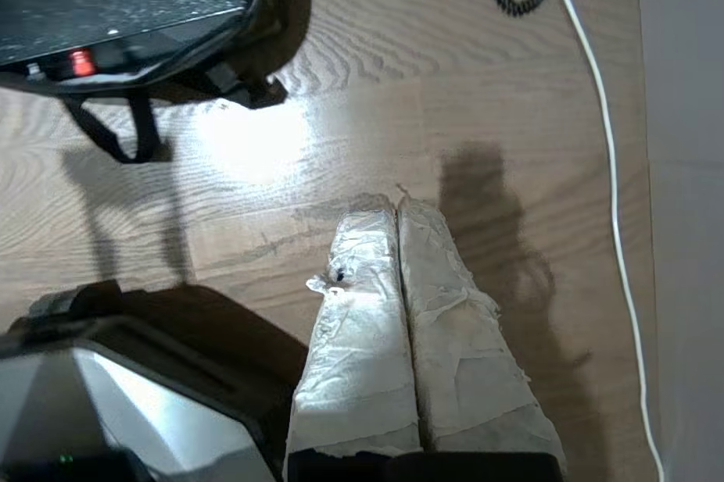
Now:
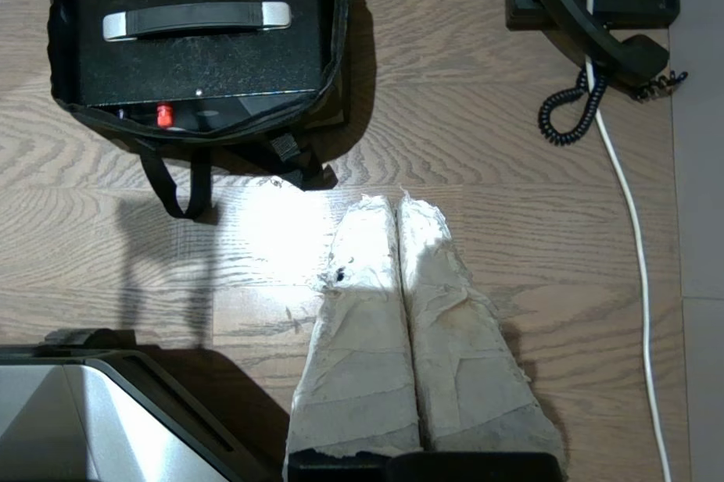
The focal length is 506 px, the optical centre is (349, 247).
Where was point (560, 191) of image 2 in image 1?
[522, 68]
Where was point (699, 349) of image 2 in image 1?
[664, 210]
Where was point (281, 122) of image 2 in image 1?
[212, 53]
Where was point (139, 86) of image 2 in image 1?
[42, 34]
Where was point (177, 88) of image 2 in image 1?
[86, 30]
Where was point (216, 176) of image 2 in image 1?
[158, 109]
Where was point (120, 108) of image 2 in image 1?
[28, 62]
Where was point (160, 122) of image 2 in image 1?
[79, 70]
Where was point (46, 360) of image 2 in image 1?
[35, 348]
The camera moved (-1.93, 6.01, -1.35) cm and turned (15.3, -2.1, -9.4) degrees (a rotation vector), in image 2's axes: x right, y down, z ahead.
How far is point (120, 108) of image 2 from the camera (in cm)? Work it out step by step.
In image 1: (28, 62)
Lens distortion: small
Without the rotation = (28, 62) rotated by (-15.3, 2.1, 9.4) degrees = (95, 163)
Shift in y = 163 − 108 = 55 px
Pixels from centre = 163 − 247 = -84 px
Depth = (focal length × move down − pixels from centre × move ahead) ÷ shift = (506 × 6.01 − (-84) × (-1.35)) ÷ 55 = (3041.06 − 113.4) ÷ 55 = 2927.66 ÷ 55 = 53.2 cm
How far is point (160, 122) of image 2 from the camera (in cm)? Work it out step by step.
In image 1: (79, 70)
Lens distortion: small
Without the rotation = (79, 70) rotated by (-15.3, 2.1, 9.4) degrees = (138, 177)
Shift in y = 177 − 122 = 55 px
Pixels from centre = 177 − 247 = -70 px
Depth = (focal length × move down − pixels from centre × move ahead) ÷ shift = (506 × 6.01 − (-70) × (-1.35)) ÷ 55 = (3041.06 − 94.5) ÷ 55 = 2946.56 ÷ 55 = 53.6 cm
